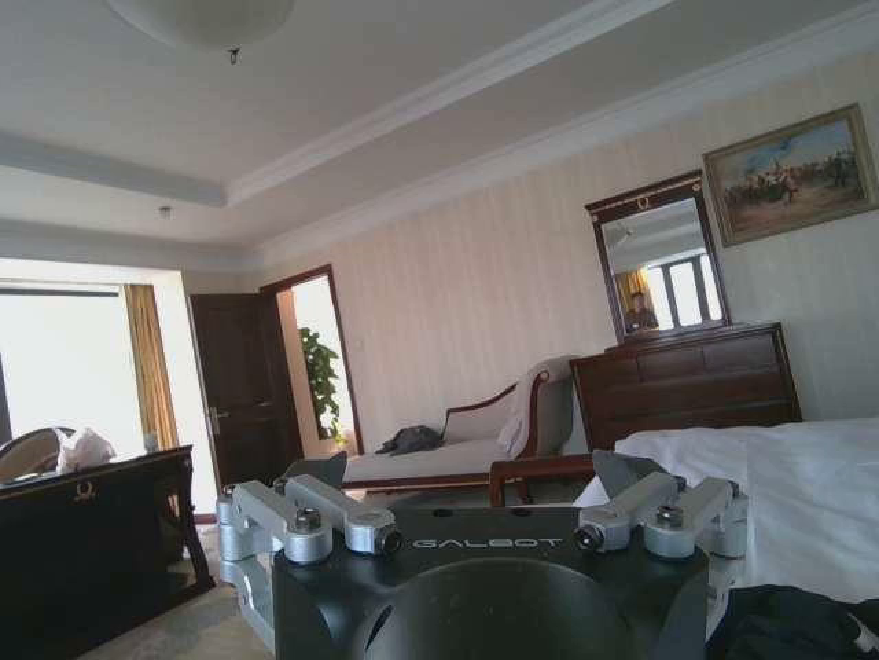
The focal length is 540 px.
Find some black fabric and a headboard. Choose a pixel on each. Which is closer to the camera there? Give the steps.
Black fabric: pixel (414, 439), depth ≈ 408.5 cm
Headboard: pixel (724, 377), depth ≈ 295.3 cm
Compare the depths: 295.3 < 408.5
Answer: headboard
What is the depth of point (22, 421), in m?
4.307
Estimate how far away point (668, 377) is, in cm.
309.3
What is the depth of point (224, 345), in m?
4.833
